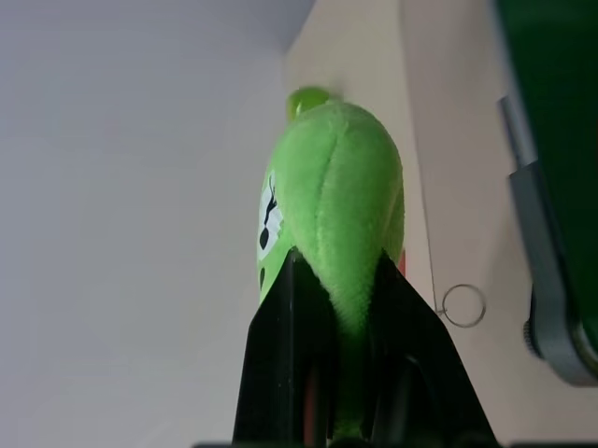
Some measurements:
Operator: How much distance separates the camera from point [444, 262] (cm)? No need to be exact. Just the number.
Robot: 29
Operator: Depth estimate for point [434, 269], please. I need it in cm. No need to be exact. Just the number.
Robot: 30
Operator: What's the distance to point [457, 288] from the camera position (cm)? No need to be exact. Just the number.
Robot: 27
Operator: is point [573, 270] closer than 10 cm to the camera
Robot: No.
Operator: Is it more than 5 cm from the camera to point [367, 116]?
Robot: Yes.
